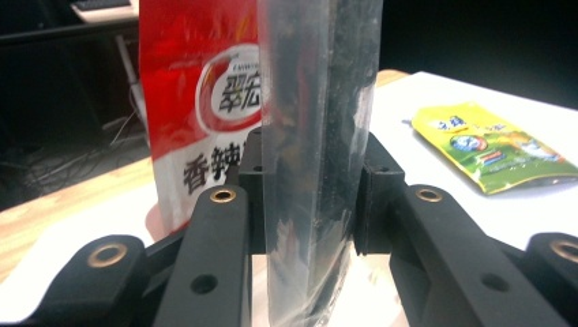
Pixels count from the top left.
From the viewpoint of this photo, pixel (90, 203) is 372 mm away.
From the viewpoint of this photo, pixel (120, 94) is 1715 mm away.
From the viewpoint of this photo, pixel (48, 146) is 1545 mm away.
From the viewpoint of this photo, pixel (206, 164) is 211 mm away.
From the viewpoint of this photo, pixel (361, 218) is 85 mm away.
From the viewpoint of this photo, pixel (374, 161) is 87 mm away.
